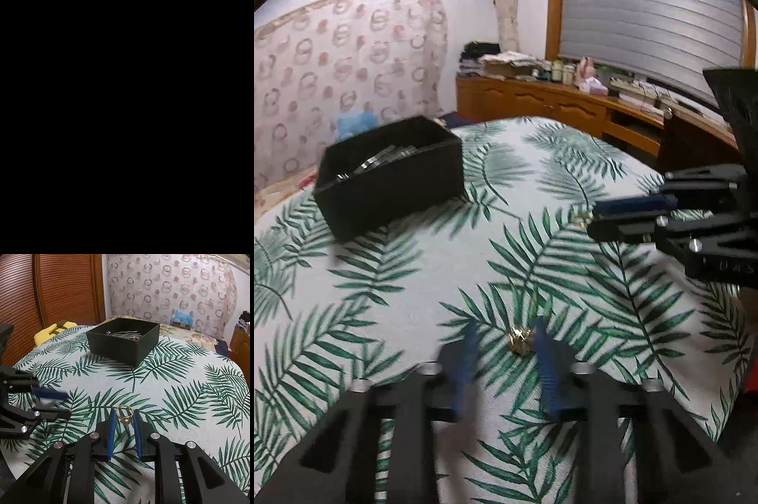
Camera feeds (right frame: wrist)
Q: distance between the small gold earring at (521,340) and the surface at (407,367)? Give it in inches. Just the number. 2.5
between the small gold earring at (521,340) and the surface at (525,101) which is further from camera surface at (525,101)
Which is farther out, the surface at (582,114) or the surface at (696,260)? surface at (582,114)
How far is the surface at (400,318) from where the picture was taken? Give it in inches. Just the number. 5.2
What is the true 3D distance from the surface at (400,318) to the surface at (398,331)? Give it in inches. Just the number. 0.3
